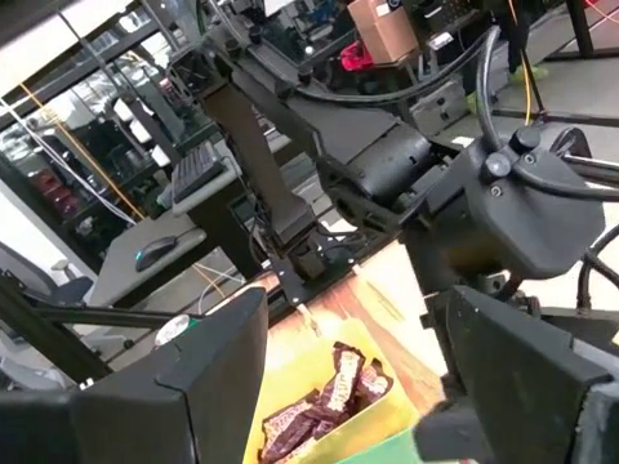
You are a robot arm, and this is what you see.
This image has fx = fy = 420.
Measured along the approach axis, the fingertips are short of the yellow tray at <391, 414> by 20.1 cm.
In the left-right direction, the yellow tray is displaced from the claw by 5.1 cm right.
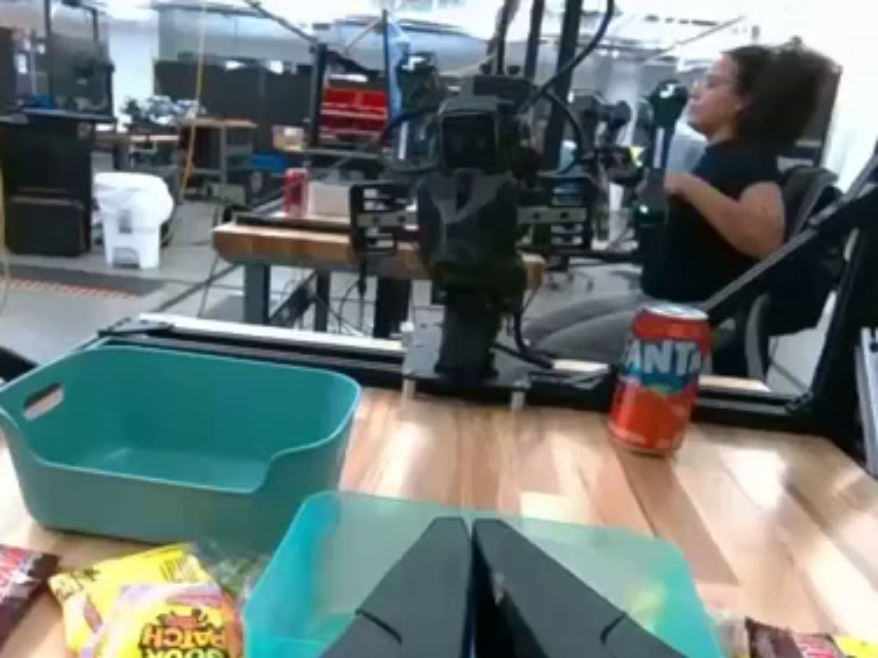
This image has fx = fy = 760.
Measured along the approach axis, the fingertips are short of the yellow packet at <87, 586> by 22.7 cm.
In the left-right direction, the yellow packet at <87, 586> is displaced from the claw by 16.9 cm left.
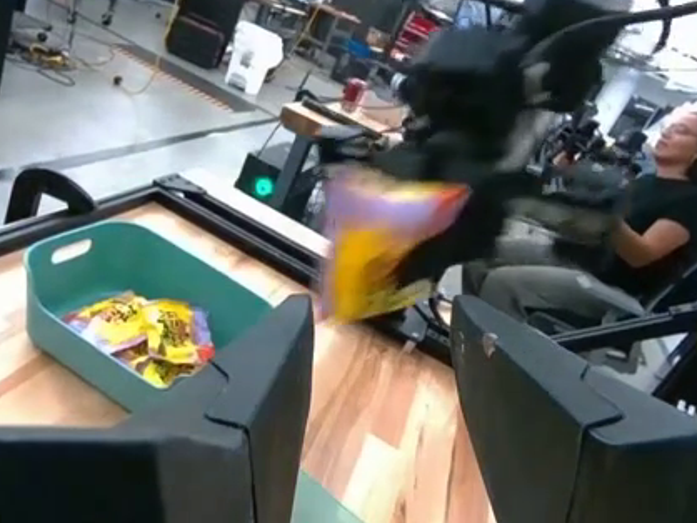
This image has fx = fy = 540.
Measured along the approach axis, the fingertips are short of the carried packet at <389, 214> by 14.8 cm.
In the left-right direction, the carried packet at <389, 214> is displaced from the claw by 1.3 cm right.
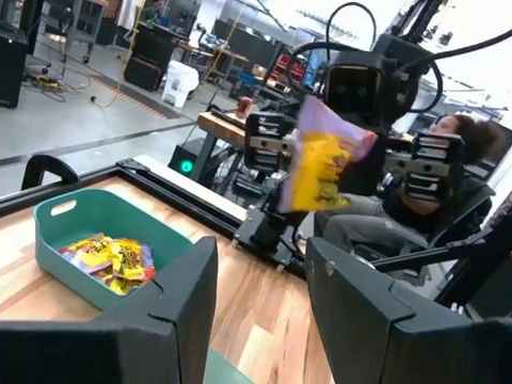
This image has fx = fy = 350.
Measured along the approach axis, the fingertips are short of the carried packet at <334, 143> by 13.6 cm.
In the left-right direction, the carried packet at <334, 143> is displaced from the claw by 5.8 cm right.
